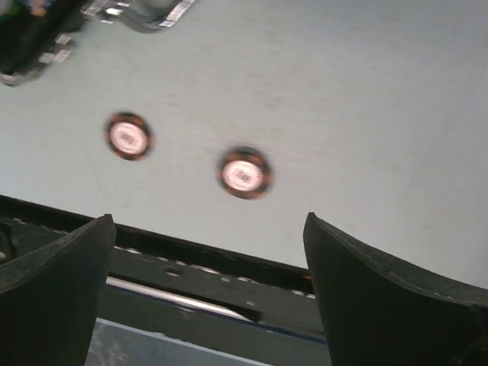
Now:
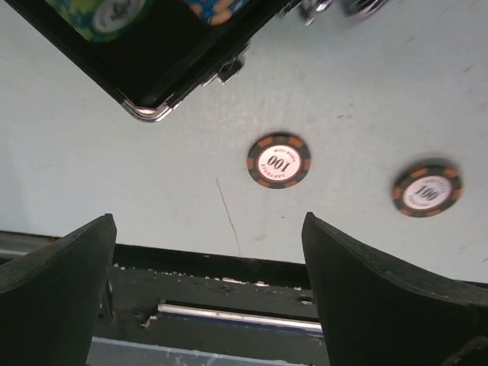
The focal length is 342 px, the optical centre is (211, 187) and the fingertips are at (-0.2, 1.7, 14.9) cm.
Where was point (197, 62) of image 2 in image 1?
[33, 43]
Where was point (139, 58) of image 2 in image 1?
[5, 39]
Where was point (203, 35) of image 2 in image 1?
[30, 22]
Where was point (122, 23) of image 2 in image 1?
out of view
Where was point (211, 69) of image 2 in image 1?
[44, 49]
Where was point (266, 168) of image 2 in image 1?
[119, 141]
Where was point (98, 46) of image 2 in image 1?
out of view
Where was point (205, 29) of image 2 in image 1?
[31, 18]
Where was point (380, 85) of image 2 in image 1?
[193, 81]
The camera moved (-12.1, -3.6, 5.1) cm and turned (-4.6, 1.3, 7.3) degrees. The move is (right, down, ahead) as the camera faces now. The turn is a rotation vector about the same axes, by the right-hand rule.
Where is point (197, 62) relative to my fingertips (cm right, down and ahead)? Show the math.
Same point in image 1: (33, 43)
Lens distortion: small
With the camera's turn undone = (33, 43) rotated by (4.6, -1.3, -7.3) degrees = (-3, 33)
Parallax in x = -3 - 197 = -200 px
Pixels from centre = -3 - 211 = -214 px
Depth = (focal length * move right - pixels from centre * move ahead) / parallax = (342 * (-12.1) - (-214) * 5.1) / (-200) = (-4138.2 - (-1091.4)) / (-200) = -3046.8 / (-200) = 15.2 cm
Right of the camera = (x - centre x) * depth / focal length = (197 - 211) * 15.2 / 342 = -0.6 cm
Down from the camera = (y - centre y) * depth / focal length = (62 - 187) * 15.2 / 342 = -5.6 cm
Offset = (right, down, depth) - fingertips = (-0.6, -5.6, 15.2) - (-0.2, 1.7, 14.9) = (-0.4, -7.3, 0.3) cm
Is that point where the fingertips would close? no
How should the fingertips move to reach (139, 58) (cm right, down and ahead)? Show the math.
Same point in image 1: (5, 39)
Lens distortion: small
With the camera's turn undone = (5, 39) rotated by (4.6, -1.3, -7.3) degrees = (-33, 33)
Parallax in x = -33 - 139 = -172 px
Pixels from centre = -33 - 211 = -244 px
Depth = (focal length * move right - pixels from centre * move ahead) / parallax = (342 * (-12.1) - (-244) * 5.1) / (-172) = (-4138.2 - (-1244.4)) / (-172) = -2893.8 / (-172) = 16.8 cm
Right of the camera = (x - centre x) * depth / focal length = (139 - 211) * 16.8 / 342 = -3.5 cm
Down from the camera = (y - centre y) * depth / focal length = (58 - 187) * 16.8 / 342 = -6.3 cm
Offset = (right, down, depth) - fingertips = (-3.5, -6.3, 16.8) - (-0.2, 1.7, 14.9) = (-3.3, -8.0, 1.9) cm
Is that point where the fingertips would close? no
